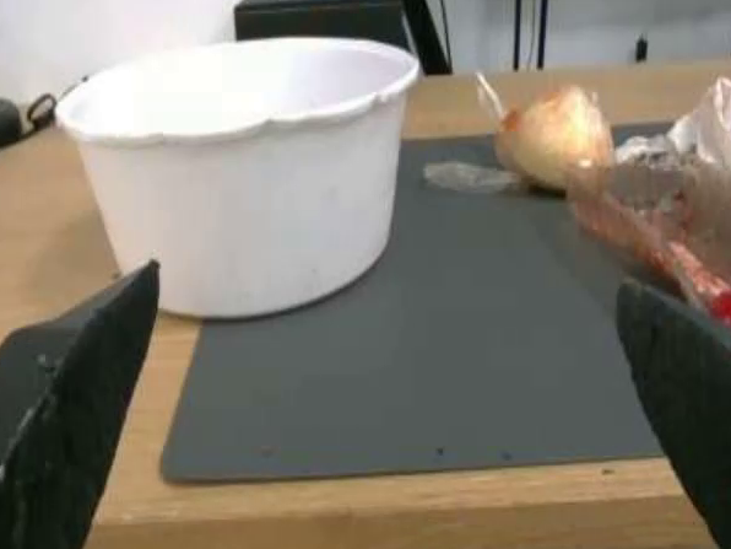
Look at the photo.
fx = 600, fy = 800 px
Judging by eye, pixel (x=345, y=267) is 36 centimeters from the camera.
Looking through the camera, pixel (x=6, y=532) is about 7 centimeters away.
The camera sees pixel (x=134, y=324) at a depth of 11 centimeters.
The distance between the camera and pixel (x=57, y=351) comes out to 9 centimeters.
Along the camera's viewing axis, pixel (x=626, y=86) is 75 centimeters out.
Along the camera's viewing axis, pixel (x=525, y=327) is 34 centimeters out.
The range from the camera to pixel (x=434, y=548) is 26 centimeters.
